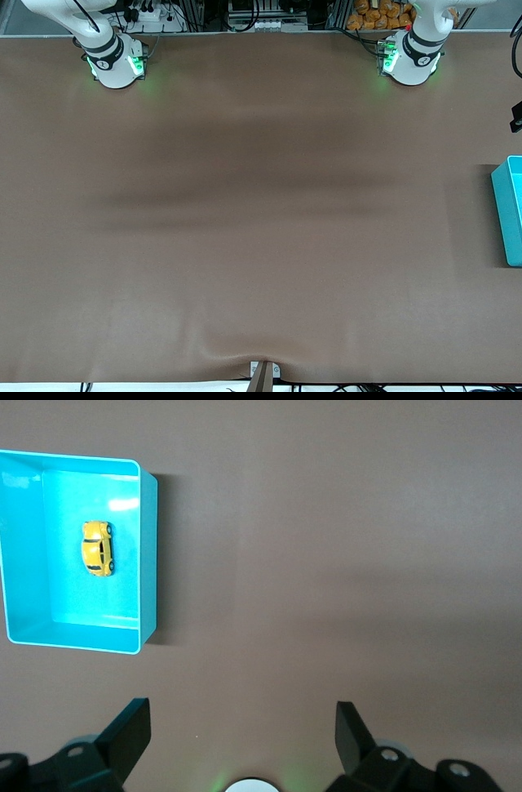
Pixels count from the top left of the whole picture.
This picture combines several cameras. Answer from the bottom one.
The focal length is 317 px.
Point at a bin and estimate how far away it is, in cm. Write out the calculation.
Pixel: (148, 556)
Edges: (77, 648), (79, 456)
Size in pixels = √((79 − 77)² + (648 − 456)²) = 192 px
Real size ≈ 32.5 cm
Distance = focal length × real size / size in pixels = 317 × 32.5 / 192 = 53.7 cm
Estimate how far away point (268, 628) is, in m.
0.640
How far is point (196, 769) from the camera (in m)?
0.717
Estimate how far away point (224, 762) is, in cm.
71.0
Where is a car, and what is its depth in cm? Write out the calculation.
Pixel: (98, 548)
Edges: (97, 521), (97, 575)
Size in pixels = 575 − 521 = 54 px
Real size ≈ 10.2 cm
Distance = focal length × real size / size in pixels = 317 × 10.2 / 54 = 59.9 cm
